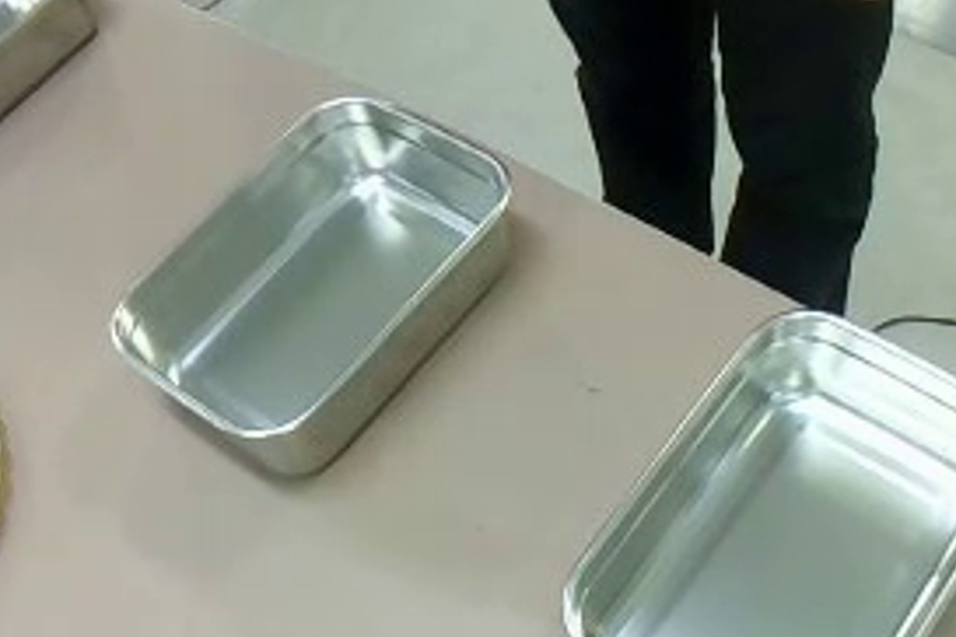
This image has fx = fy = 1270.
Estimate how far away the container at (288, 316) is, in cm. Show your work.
True size ≈ 18.9 cm
Edge pixels: (197, 414), (450, 133)
Size in pixels = √((450 - 197)² + (414 - 133)²) = 378 px
Depth = focal length · true size / size in pixels = 1270 · 18.9 / 378 = 63.5 cm
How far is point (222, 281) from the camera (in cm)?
63.0
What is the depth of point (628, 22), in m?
1.11
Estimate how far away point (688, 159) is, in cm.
131.3
